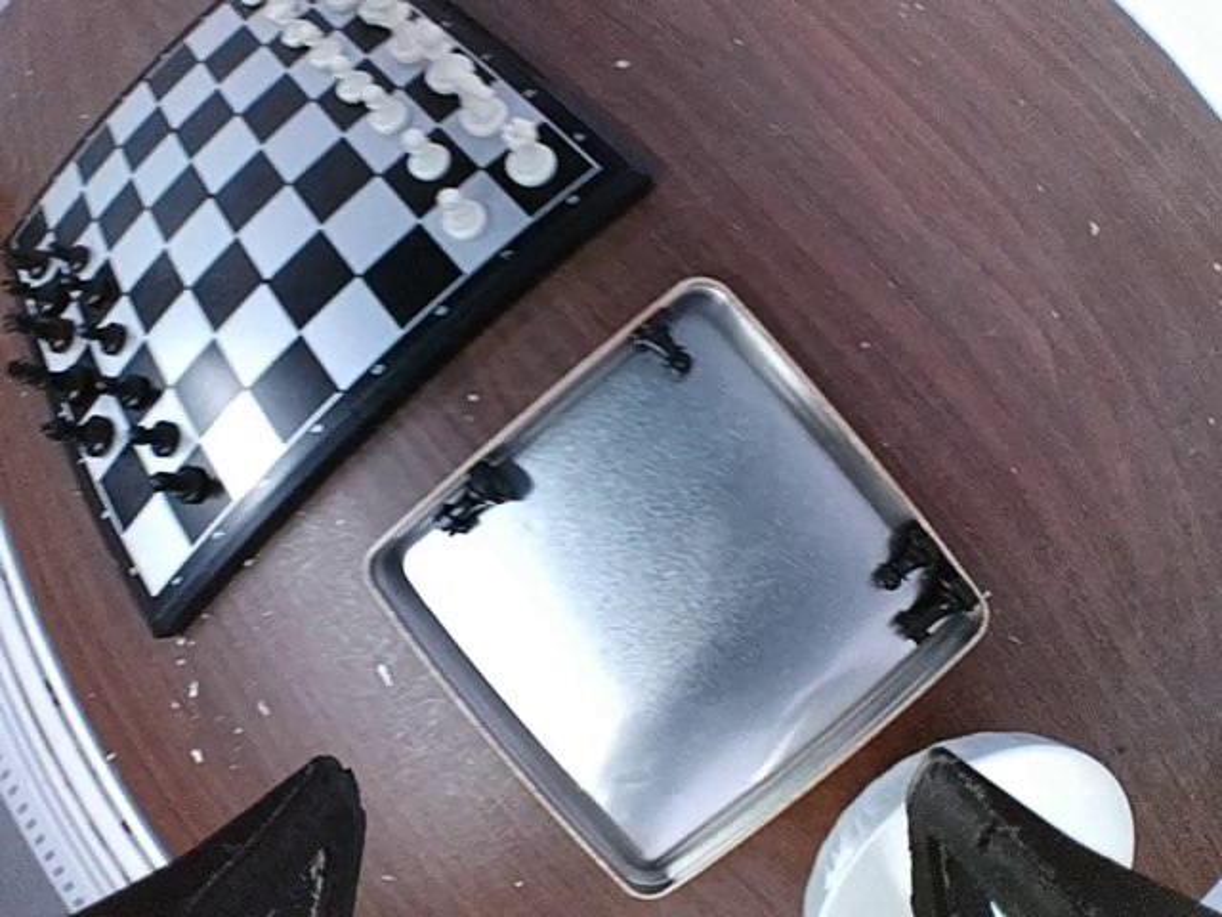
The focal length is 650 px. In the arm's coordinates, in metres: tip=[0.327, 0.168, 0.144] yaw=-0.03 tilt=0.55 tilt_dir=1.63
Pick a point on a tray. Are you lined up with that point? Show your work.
Tray: pixel (638, 587)
Where the gripper would land: (650, 657)
Error right in the image ≈ -0.004 m
Error up in the image ≈ 0.025 m
Image right, in the arm's axes = (cos(yaw), sin(yaw)) = (cos(-0.03), sin(-0.03)) = (1.000, -0.030)
Image up, in the arm's axes = (-sin(yaw), cos(yaw)) = (0.030, 1.000)
Move = error right × image right + error up × image up = -0.004 × (1.000, -0.030) + 0.025 × (0.030, 1.000) = (-0.003, 0.025) m
New position = tip + move = (0.327, 0.168) + (-0.003, 0.025) = (0.324, 0.193) m
Distance to move = √((-0.003)² + 0.025²) = 0.025 m
Lined up (within 0.02 m)? 0.025 ≥ 0.02, so no
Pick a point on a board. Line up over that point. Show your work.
Board: pixel (294, 287)
Where the gripper would land: (650, 657)
Error right in the image ≈ -0.137 m
Error up in the image ≈ 0.141 m
Image right, in the arm's axes = (cos(yaw), sin(yaw)) = (cos(-0.03), sin(-0.03)) = (1.000, -0.030)
Image up, in the arm's axes = (-sin(yaw), cos(yaw)) = (0.030, 1.000)
Move = error right × image right + error up × image up = -0.137 × (1.000, -0.030) + 0.141 × (0.030, 1.000) = (-0.133, 0.145) m
New position = tip + move = (0.327, 0.168) + (-0.133, 0.145) = (0.194, 0.313) m
Distance to move = √((-0.133)² + 0.145²) = 0.197 m
Lined up before the move (within 0.02 m)? 0.197 ≥ 0.02, so no
